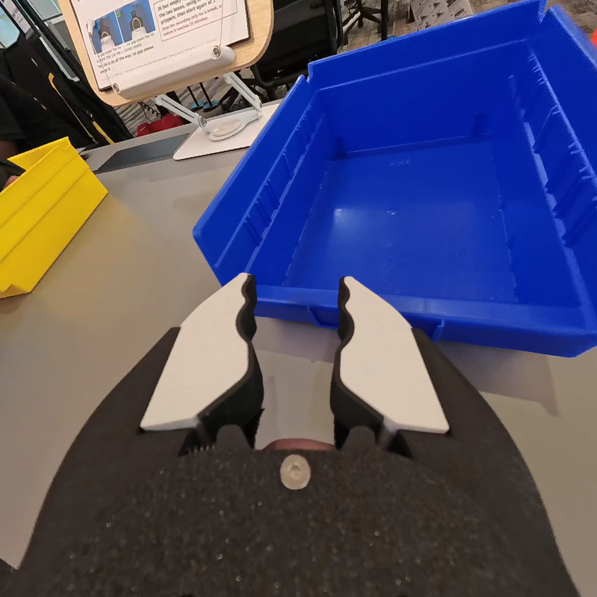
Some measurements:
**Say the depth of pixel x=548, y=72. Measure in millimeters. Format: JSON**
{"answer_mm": 181}

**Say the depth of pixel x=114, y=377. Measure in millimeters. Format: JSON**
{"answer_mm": 240}

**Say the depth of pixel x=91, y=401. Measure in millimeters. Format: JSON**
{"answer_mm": 232}

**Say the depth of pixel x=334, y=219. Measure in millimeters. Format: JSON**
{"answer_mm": 279}

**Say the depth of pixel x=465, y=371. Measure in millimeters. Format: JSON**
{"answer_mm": 162}

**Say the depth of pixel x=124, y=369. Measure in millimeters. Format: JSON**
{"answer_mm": 243}

